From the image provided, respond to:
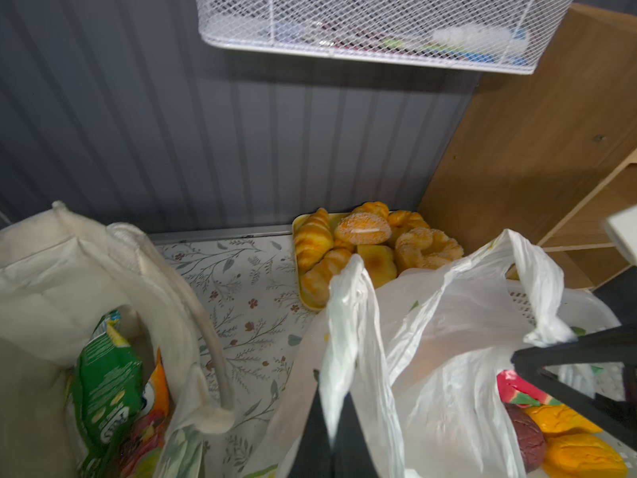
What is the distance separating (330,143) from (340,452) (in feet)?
1.597

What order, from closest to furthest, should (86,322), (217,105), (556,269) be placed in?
(556,269)
(86,322)
(217,105)

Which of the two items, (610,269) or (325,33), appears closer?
(325,33)

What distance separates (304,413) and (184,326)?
12.2 cm

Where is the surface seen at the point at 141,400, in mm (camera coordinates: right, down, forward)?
(-198, 169, 308)

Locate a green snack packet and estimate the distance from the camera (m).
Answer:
[107, 381], 0.322 m

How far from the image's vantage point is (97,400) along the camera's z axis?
0.315 m

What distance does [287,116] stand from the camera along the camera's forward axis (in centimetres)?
45.1

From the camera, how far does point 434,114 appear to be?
0.490 m

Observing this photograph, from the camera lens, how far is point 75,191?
487mm

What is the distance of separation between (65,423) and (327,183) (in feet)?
1.676

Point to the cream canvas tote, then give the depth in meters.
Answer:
(30,286), 0.272 meters

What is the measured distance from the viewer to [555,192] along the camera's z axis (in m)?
0.341

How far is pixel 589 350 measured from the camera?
0.159 m

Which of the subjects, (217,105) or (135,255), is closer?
(135,255)

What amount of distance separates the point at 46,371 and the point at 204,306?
0.635 ft

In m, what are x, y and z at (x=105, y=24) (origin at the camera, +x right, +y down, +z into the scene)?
(-0.256, -0.243, 0.335)

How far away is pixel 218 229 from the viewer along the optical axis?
0.607 m

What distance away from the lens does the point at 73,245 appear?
26.5 centimetres
